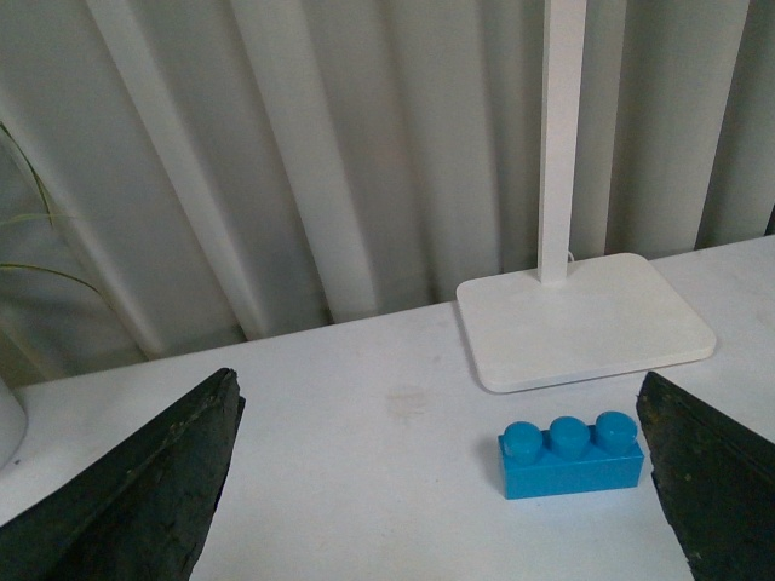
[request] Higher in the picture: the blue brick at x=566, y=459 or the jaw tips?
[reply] the jaw tips
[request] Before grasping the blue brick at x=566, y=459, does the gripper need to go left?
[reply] no
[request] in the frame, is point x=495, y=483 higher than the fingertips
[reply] no
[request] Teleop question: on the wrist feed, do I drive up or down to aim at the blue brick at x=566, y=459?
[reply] down
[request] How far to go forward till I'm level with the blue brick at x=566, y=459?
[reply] 6.3 inches
